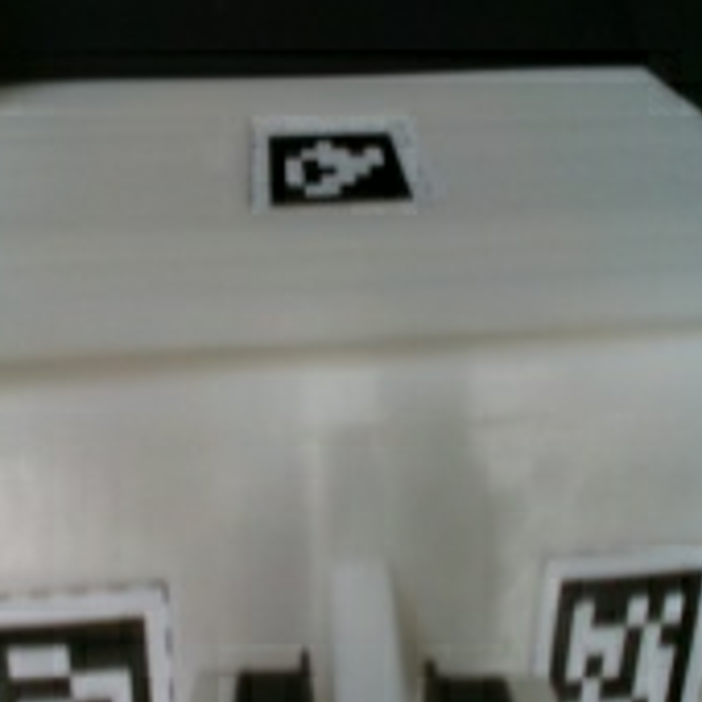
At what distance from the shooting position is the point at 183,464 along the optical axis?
0.251ft

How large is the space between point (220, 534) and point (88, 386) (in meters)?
0.018

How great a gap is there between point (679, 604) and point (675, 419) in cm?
1.7

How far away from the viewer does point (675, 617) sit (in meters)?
0.091

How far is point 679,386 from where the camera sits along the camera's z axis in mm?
81

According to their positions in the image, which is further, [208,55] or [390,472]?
[208,55]

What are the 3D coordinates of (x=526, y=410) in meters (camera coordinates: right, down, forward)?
(0.021, 0.004, 0.080)

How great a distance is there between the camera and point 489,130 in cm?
9.3

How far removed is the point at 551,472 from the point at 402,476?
1.9 cm

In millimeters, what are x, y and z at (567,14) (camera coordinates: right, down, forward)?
(42, -36, 128)

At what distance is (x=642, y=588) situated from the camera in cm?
8.9

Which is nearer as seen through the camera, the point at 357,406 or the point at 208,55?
the point at 357,406

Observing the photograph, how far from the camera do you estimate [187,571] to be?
0.249 ft

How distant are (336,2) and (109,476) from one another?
69 mm

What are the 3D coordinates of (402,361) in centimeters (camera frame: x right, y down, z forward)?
(0.6, 0.1, 7.7)

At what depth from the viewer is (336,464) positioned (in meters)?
0.079

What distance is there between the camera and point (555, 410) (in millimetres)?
80

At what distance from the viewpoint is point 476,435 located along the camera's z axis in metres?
0.080

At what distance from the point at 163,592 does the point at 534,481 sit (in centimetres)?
4.6

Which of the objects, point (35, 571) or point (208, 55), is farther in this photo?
point (208, 55)

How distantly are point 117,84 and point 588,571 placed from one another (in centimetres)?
9.2
